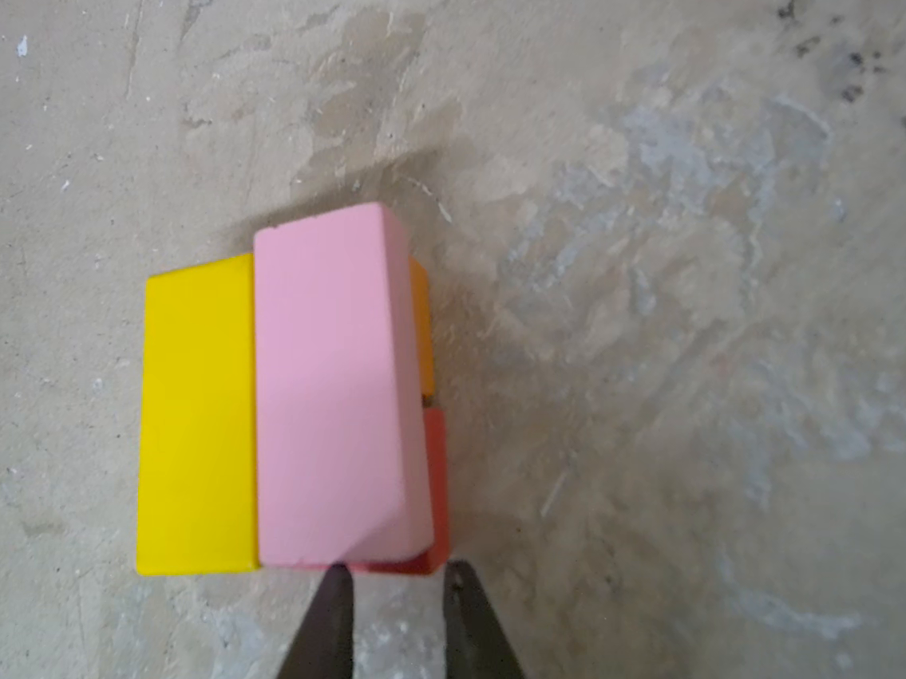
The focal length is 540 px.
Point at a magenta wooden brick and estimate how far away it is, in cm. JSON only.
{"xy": [344, 499], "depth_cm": 9.4}
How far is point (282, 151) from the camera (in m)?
0.151
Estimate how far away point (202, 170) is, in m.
0.161
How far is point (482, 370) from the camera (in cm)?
12.0
